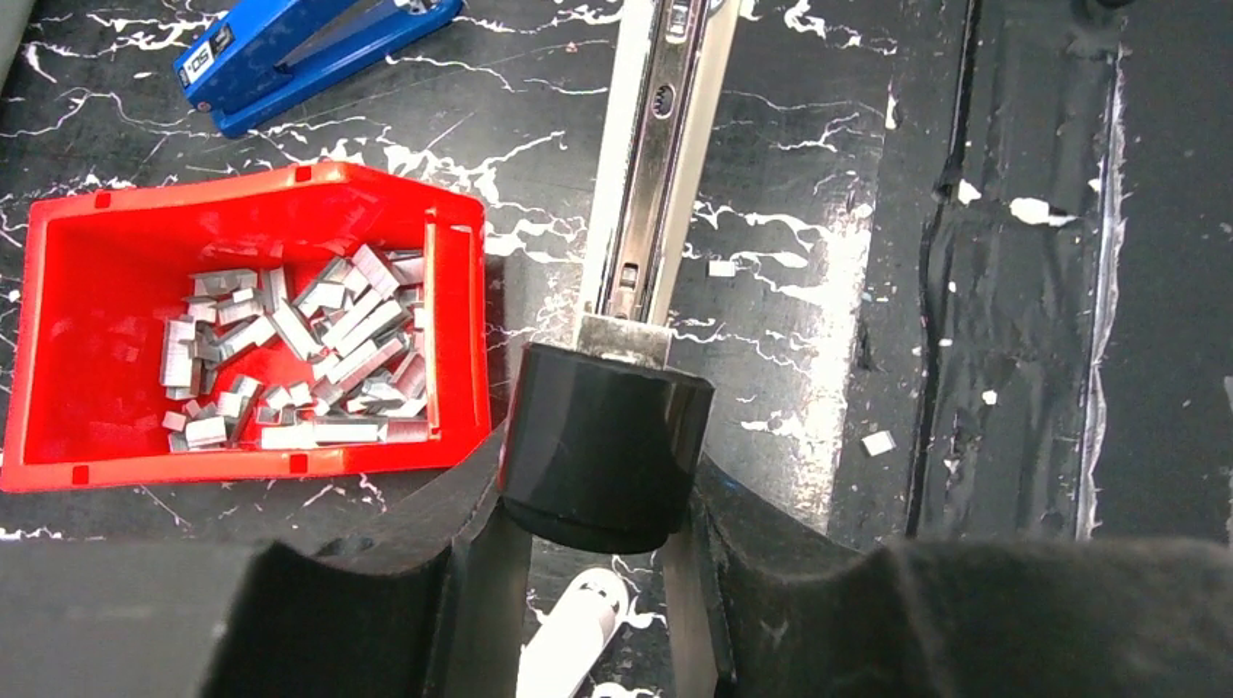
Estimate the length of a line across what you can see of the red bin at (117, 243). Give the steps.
Real size ≈ 11.8 cm
Edges: (233, 179), (248, 477)
Size in pixels = √((248 − 233)² + (477 − 179)²) = 298 px
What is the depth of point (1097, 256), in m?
0.28
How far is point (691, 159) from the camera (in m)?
0.11
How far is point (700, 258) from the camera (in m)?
0.30
